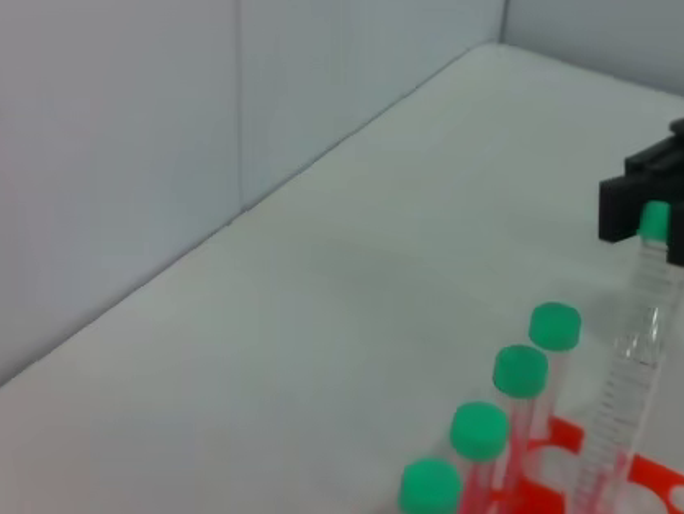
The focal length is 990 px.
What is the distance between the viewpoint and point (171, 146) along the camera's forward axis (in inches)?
22.75

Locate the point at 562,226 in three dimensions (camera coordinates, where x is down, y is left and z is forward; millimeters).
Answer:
(-21, -152, 681)

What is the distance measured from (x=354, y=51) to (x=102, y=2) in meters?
0.257

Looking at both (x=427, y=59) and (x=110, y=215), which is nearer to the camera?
(x=110, y=215)

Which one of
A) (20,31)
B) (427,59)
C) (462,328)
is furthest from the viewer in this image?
(427,59)

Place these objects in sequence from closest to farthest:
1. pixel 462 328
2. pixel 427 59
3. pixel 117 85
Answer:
pixel 117 85, pixel 462 328, pixel 427 59

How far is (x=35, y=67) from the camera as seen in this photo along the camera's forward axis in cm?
47.0

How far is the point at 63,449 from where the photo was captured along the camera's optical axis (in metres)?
0.497

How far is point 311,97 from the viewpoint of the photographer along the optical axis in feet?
2.257

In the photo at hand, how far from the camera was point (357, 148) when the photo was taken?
29.42 inches

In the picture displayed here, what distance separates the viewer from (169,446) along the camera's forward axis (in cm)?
50.1

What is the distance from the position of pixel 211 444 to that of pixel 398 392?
0.345ft

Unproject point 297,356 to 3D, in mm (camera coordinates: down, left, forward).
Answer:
(56, 25, 560)

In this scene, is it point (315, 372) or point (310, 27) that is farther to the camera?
point (310, 27)

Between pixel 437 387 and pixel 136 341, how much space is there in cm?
16.9

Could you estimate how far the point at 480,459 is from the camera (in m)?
0.359

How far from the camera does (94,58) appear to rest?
49.9 centimetres

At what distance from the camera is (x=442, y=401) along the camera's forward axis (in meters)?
0.537

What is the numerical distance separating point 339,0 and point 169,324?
0.250 m

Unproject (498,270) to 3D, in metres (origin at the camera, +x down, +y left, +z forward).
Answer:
(0.009, -0.100, 0.635)

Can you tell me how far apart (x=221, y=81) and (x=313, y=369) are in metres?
0.179

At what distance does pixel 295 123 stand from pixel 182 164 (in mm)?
116

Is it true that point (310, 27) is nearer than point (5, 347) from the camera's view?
No
